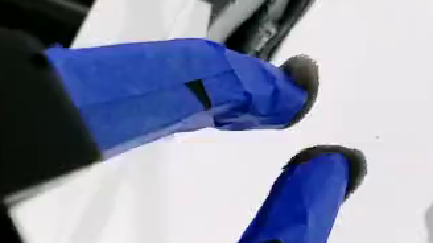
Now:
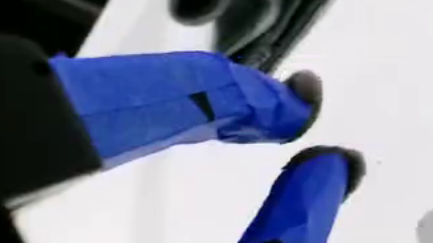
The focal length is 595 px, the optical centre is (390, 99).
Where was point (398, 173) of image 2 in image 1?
[400, 167]
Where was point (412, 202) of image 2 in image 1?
[416, 195]
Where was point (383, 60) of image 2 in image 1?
[380, 54]
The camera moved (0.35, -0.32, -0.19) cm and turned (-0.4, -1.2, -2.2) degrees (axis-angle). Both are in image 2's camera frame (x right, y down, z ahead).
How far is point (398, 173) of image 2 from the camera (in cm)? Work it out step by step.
Match in image 1: (400, 167)
Lens distortion: small
With the camera's turn undone = (400, 167) rotated by (0.4, 1.2, 2.2) degrees = (410, 163)
Shift in x = 410 - 398 = 12 px
Pixels from centre = 410 - 390 = 20 px
Depth = (focal length × move right - pixels from centre × move ahead) / shift = (595 × 0.35 - 20 × (-0.19)) / 12 = (208.25 - (-3.8)) / 12 = 212.05 / 12 = 17.7 cm
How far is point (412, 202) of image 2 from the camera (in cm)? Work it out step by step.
Match in image 1: (416, 195)
Lens distortion: small
With the camera's turn undone = (416, 195) rotated by (0.4, 1.2, 2.2) degrees = (425, 192)
Shift in x = 425 - 412 = 13 px
Pixels from centre = 425 - 390 = 35 px
Depth = (focal length × move right - pixels from centre × move ahead) / shift = (595 × 0.35 - 35 × (-0.19)) / 13 = (208.25 - (-6.65)) / 13 = 214.9 / 13 = 16.5 cm
